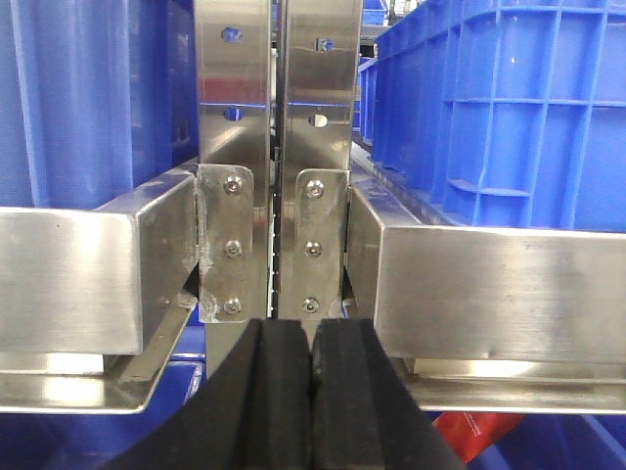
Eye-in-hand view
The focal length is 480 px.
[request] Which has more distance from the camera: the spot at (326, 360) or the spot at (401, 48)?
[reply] The spot at (401, 48) sits farther back.
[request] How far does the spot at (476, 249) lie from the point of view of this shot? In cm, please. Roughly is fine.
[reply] Around 24cm.
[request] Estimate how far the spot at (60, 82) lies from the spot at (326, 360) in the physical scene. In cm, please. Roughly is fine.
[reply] Straight line: 22cm.
